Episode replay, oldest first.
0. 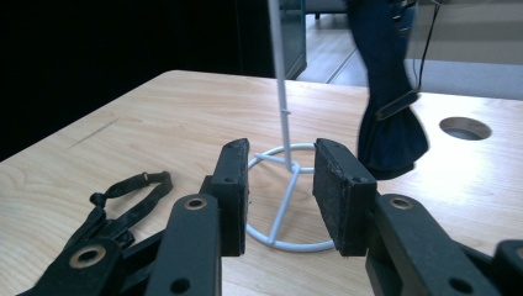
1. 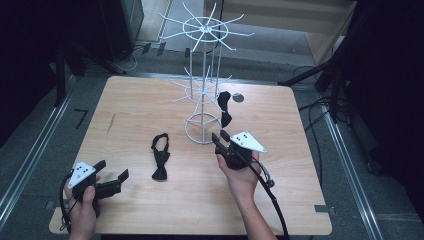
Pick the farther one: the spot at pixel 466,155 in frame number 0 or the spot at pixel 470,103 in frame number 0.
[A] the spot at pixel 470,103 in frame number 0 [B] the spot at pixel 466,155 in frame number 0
[A] the spot at pixel 470,103 in frame number 0
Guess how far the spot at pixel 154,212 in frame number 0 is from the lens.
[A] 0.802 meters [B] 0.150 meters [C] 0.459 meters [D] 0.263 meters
[D] 0.263 meters
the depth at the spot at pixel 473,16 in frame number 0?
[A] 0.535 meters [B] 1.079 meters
[B] 1.079 meters
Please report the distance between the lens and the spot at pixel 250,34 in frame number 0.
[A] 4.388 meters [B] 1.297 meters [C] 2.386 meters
[B] 1.297 meters
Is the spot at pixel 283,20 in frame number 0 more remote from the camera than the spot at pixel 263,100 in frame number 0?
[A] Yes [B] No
[A] Yes
